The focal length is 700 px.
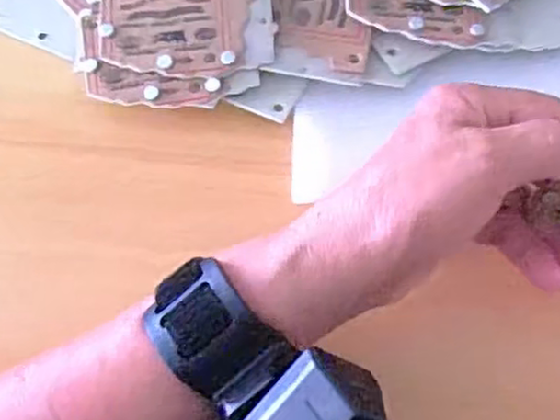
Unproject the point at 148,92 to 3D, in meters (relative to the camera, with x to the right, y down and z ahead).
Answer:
(-0.063, -0.057, 0.343)

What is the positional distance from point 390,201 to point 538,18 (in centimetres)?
16.3

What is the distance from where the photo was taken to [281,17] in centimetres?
35.4

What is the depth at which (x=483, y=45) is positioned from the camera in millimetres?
343

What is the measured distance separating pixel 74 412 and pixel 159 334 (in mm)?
39

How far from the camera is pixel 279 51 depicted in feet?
1.132

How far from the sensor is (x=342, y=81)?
1.120 ft

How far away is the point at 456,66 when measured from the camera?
342 mm

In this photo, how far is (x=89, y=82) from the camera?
35.0 centimetres

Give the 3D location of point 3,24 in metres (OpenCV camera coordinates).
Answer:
(-0.146, -0.098, 0.382)

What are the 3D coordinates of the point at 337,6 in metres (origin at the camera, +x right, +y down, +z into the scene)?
(0.030, -0.102, 0.354)

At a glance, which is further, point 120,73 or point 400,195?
point 120,73

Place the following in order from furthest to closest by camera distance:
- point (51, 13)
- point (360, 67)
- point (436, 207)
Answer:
1. point (51, 13)
2. point (360, 67)
3. point (436, 207)

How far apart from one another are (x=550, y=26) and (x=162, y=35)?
192mm

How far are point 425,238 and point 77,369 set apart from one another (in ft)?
0.437

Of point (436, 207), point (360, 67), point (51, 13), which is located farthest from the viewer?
point (51, 13)

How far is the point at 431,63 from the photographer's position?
0.343 meters

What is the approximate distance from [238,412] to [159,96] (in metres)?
0.165

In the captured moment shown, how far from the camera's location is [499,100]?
0.272m

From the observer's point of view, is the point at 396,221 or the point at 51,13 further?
the point at 51,13

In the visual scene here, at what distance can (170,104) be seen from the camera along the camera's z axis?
13.58 inches

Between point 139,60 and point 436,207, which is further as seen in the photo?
point 139,60

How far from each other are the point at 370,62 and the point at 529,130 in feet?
0.386
